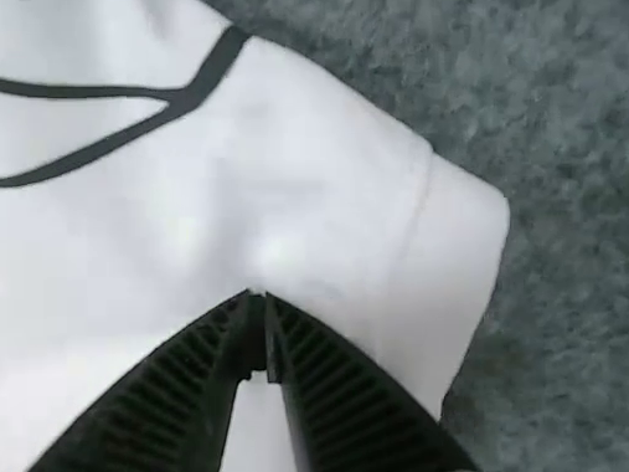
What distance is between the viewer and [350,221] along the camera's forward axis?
0.387 feet

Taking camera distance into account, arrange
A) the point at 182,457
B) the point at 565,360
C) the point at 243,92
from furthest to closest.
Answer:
1. the point at 565,360
2. the point at 243,92
3. the point at 182,457

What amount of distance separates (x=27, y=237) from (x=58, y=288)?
0.52 inches

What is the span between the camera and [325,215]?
11.8 cm

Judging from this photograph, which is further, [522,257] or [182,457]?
[522,257]

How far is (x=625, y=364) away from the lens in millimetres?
138

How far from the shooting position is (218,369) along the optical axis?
106 millimetres

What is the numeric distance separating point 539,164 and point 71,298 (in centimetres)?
10.5

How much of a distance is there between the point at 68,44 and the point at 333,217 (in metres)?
0.062

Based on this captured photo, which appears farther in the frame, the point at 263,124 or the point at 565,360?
the point at 565,360

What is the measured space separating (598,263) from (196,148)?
91mm

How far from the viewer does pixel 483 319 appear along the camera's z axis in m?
0.132

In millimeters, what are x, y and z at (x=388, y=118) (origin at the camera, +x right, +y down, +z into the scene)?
(15, -23, 115)

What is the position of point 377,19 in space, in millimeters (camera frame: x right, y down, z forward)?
(12, -41, 109)

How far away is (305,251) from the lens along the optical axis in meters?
0.120

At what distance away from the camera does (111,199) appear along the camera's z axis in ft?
0.385

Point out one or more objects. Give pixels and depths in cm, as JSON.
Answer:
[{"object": "white shirt", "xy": [138, 208], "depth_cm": 11.8}]

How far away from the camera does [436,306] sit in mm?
125
